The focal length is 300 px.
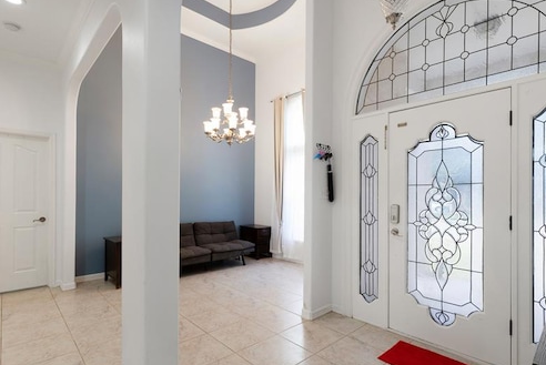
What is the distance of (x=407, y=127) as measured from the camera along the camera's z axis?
2.76 metres

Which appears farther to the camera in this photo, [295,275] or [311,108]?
[295,275]

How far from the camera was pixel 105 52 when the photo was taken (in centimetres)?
489

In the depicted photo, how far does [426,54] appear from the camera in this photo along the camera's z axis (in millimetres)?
2732

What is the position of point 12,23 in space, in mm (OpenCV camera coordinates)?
(-2782, -1693, 3437)

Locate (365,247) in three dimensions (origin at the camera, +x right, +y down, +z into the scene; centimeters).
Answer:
(97, 69, 310)

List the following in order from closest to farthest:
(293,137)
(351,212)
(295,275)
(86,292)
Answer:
(351,212)
(86,292)
(295,275)
(293,137)

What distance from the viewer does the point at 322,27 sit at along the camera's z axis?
3307 mm

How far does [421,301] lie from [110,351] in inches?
108

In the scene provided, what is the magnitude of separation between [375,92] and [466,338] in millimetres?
2363

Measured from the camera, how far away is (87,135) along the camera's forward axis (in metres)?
4.67

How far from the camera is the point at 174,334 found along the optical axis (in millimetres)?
1873

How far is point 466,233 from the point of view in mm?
2413

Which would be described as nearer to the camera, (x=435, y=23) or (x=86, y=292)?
(x=435, y=23)

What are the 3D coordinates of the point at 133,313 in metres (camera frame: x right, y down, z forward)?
(-0.86, 0.82, 1.89)

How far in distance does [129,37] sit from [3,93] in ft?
10.7

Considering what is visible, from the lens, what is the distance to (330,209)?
131 inches

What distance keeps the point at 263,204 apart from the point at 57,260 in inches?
146

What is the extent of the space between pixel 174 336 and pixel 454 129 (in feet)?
8.57

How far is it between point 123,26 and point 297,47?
14.6ft

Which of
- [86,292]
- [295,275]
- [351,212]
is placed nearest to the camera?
[351,212]

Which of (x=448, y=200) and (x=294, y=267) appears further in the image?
(x=294, y=267)

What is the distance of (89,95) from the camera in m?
4.70
